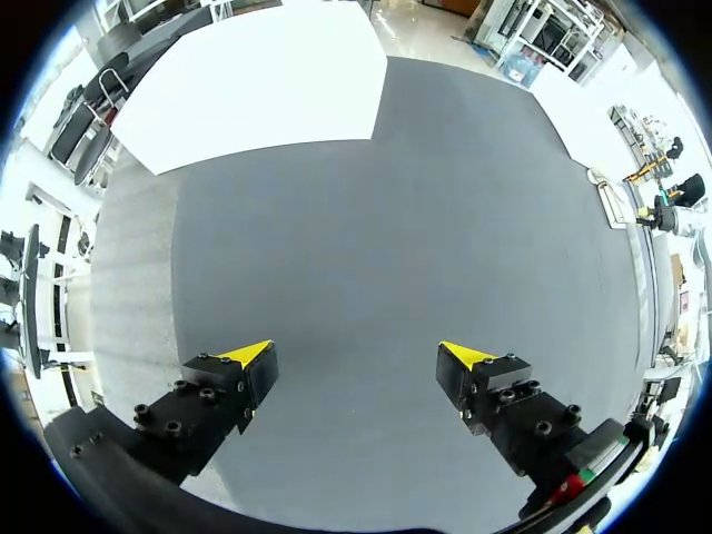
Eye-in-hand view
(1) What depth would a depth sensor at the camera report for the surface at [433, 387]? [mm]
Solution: About 252 millimetres.
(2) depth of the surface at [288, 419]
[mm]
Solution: About 231 millimetres.
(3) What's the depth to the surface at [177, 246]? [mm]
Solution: About 263 millimetres.
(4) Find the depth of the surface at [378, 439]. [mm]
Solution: About 233 millimetres.
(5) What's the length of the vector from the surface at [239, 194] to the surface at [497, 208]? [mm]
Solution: About 384 millimetres.
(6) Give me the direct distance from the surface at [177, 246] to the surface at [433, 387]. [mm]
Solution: About 392 millimetres.
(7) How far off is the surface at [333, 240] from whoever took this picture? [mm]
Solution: About 282 millimetres.
